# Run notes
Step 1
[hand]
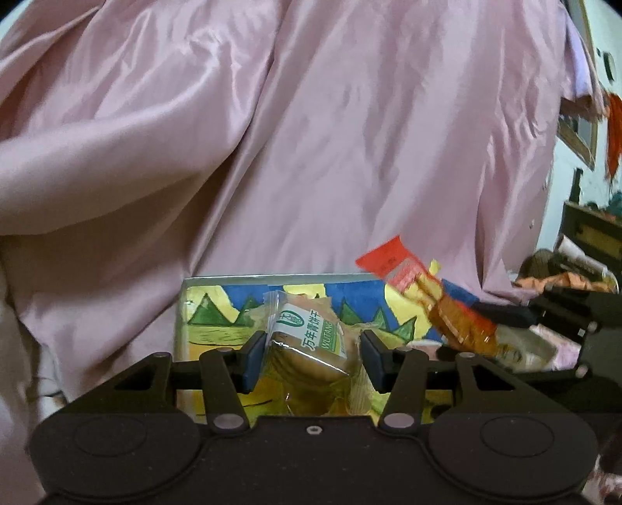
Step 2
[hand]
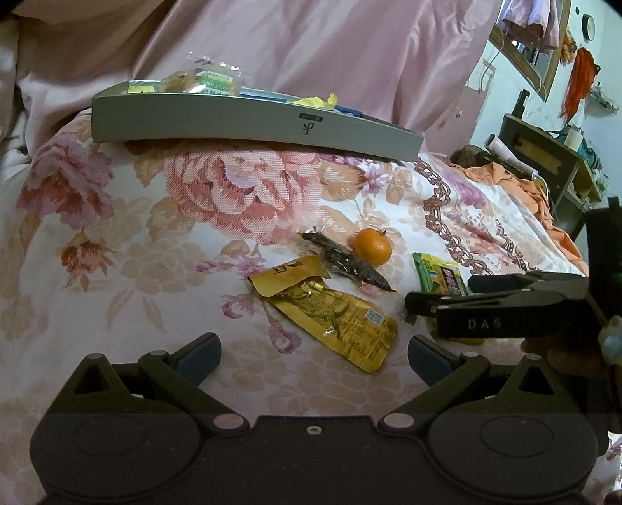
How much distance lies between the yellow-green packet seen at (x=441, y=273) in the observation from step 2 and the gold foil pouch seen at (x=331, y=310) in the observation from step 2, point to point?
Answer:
around 14.3 cm
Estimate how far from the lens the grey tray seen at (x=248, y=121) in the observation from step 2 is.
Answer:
around 20.8 cm
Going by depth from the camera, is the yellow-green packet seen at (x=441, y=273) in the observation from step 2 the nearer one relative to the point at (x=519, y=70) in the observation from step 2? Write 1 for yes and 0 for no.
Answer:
1
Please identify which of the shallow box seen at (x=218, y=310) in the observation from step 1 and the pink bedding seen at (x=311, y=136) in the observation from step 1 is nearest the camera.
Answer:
the shallow box
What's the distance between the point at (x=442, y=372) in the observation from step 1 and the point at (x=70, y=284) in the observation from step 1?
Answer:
around 25.2 cm
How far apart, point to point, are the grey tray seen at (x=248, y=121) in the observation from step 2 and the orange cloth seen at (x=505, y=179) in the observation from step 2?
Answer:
around 78.9 cm
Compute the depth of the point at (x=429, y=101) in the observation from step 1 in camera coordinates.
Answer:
around 36.5 cm
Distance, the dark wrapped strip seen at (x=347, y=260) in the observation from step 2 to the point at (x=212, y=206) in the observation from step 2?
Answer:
around 12.2 cm
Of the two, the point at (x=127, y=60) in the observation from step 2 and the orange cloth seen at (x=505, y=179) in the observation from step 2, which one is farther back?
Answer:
the orange cloth seen at (x=505, y=179) in the observation from step 2
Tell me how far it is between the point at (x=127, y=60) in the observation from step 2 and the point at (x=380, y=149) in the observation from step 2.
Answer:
around 37.5 cm
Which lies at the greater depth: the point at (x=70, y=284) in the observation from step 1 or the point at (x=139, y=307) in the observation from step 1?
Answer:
the point at (x=139, y=307) in the observation from step 1
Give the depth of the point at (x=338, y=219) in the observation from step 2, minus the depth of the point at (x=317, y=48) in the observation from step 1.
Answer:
-5.1 cm
